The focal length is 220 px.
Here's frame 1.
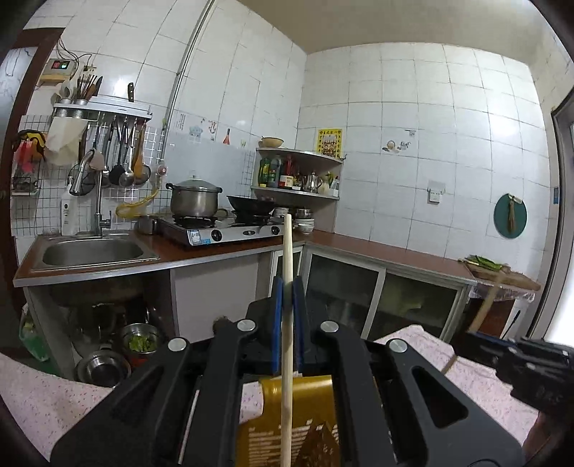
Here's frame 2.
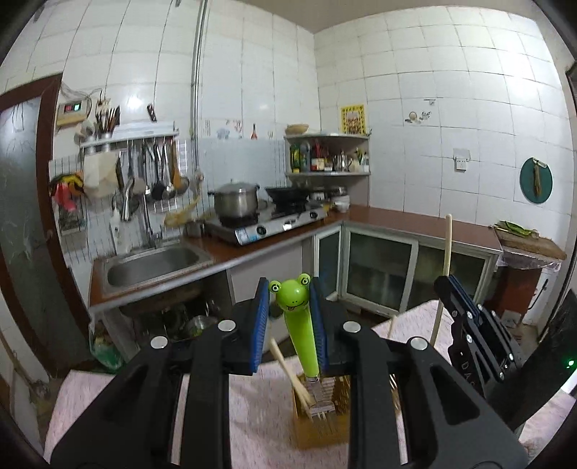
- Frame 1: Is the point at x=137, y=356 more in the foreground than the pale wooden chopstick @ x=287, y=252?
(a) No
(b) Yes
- a
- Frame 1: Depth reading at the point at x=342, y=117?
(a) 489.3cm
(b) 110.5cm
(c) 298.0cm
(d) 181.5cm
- d
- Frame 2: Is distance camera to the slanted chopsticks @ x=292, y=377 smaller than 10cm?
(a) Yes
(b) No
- b
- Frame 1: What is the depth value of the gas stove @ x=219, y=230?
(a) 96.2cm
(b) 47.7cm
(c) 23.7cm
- a
